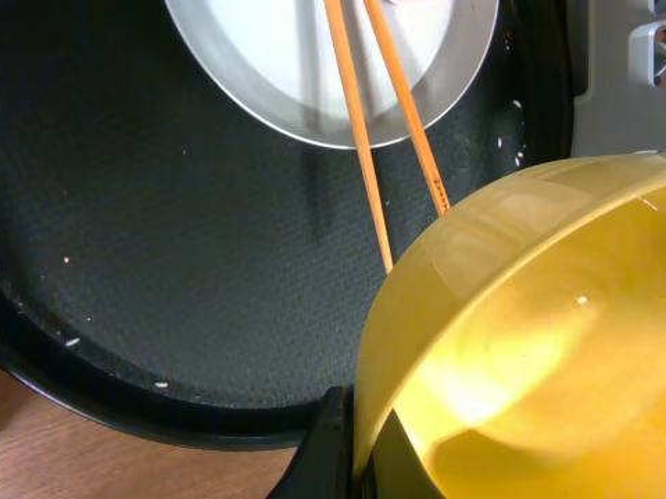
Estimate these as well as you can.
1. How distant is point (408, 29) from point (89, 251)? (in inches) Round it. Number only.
8
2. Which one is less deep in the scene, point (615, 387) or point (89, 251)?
point (615, 387)
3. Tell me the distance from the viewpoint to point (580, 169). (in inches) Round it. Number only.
3
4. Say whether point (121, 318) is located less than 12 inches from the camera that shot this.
Yes
